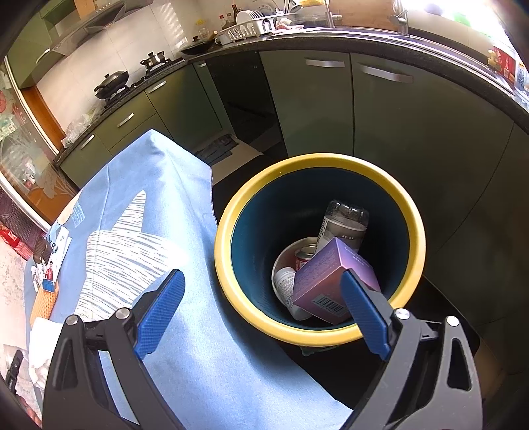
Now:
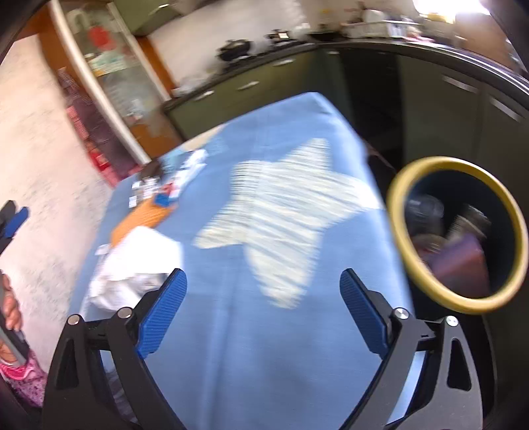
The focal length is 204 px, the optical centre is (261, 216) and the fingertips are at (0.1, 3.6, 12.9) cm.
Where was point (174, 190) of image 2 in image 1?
[52, 273]
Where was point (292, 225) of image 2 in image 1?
[116, 300]
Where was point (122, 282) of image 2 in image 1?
[42, 368]
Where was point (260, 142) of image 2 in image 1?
[104, 205]
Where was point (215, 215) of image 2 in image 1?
[80, 295]
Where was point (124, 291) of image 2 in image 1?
[46, 373]
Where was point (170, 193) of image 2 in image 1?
[52, 277]
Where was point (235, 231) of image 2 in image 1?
[88, 309]
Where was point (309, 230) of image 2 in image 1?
[127, 304]
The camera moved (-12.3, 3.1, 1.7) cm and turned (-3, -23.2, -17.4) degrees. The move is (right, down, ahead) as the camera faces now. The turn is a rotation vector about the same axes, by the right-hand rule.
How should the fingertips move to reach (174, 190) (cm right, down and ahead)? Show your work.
In image 1: (52, 273)
Lens distortion: noticeable, but triangulation still works here
Without the rotation = (52, 273) rotated by (3, 23.2, 17.4) degrees = (173, 211)
Disparity in y = 211 - 190 = 21 px
Pixels from centre = 211 - 216 = -5 px
Depth = (focal length * move down - pixels from centre * move ahead) / disparity = (204 * 3.1 - (-5) * 1.7) / 21 = (632.4 - (-8.5)) / 21 = 640.9 / 21 = 30.5 cm
Right of the camera ≈ -14.2 cm
Down from the camera ≈ -4.2 cm
From the fingertips = (right, down, depth) - fingertips = (-14.2, -4.2, 30.5) - (0.1, 3.6, 12.9) = (-14.3, -7.8, 17.6) cm
Between the fingers? no
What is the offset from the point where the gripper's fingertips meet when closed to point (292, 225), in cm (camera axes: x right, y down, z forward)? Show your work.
In image 1: (116, 300)
Lens distortion: too large to triangulate
Estimated depth ≈ 19.6 cm
Right of the camera = (x - centre x) * depth / focal length = (292 - 261) * 19.6 / 204 = 3.0 cm
Down from the camera = (y - centre y) * depth / focal length = (225 - 216) * 19.6 / 204 = 0.9 cm
From the fingertips = (right, down, depth) - fingertips = (3.0, 0.9, 19.6) - (0.1, 3.6, 12.9) = (2.9, -2.7, 6.7) cm
Between the fingers? no
